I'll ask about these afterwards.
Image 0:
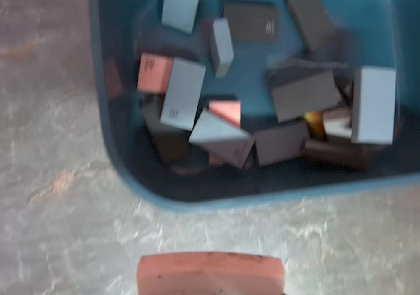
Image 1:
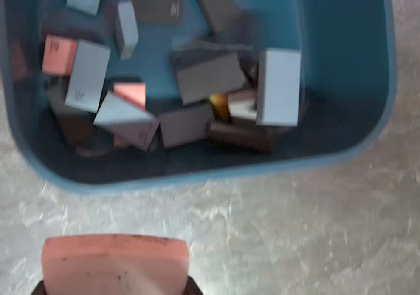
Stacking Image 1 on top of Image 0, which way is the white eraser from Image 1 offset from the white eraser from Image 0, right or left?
left
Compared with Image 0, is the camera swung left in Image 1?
no
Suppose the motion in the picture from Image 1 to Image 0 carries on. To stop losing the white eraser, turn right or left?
right
